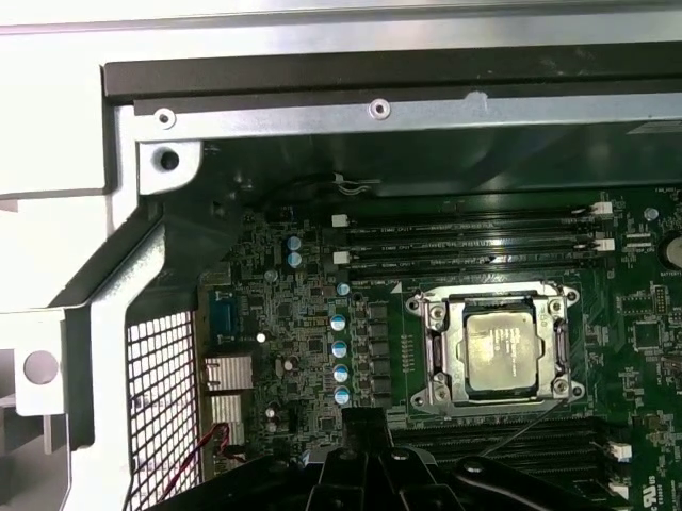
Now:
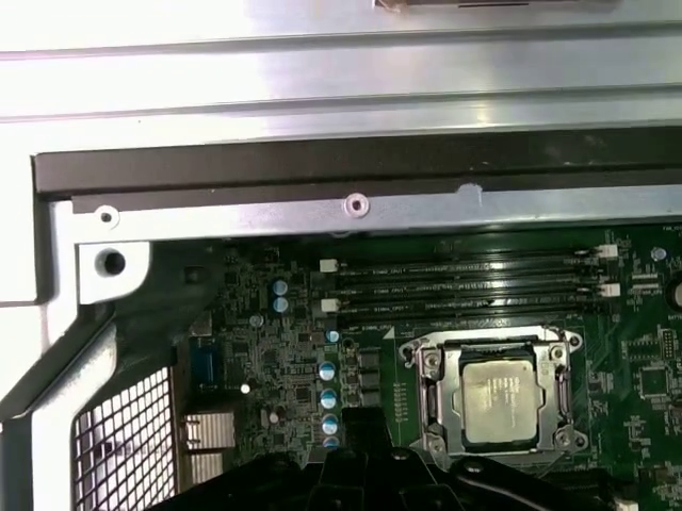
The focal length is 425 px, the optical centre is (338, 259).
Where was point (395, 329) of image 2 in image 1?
[402, 284]
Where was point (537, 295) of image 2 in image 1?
[536, 252]
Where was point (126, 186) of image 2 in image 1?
[181, 91]
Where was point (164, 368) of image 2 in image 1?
[188, 312]
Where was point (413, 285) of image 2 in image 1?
[420, 242]
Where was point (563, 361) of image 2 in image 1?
[561, 314]
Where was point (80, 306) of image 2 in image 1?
[140, 196]
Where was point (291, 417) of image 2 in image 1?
[304, 368]
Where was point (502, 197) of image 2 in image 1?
[504, 103]
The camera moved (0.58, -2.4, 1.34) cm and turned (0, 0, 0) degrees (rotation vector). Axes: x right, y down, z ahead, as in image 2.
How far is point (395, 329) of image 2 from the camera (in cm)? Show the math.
In image 1: (402, 284)
Lens distortion: small
Corrected for the turn = (402, 284) rotated by (0, 0, 0) degrees = (402, 284)
Shift in y = 284 − 329 = -45 px
Pixels from centre = 284 − 259 = 25 px
Depth = (focal length × move down − pixels from centre × move ahead) / shift = (425 × (-2.4) − 25 × 1.34) / (-45) = (-1020 − 33.5) / (-45) = -1053.5 / (-45) = 23.4 cm
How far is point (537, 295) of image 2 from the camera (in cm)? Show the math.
In image 1: (536, 252)
Lens distortion: small
Corrected for the turn = (536, 252) rotated by (0, 0, 0) degrees = (536, 252)
Shift in y = 252 − 295 = -43 px
Pixels from centre = 252 − 259 = -7 px
Depth = (focal length × move down − pixels from centre × move ahead) / shift = (425 × (-2.4) − (-7) × 1.34) / (-43) = (-1020 − (-9.38)) / (-43) = -1010.62 / (-43) = 23.5 cm
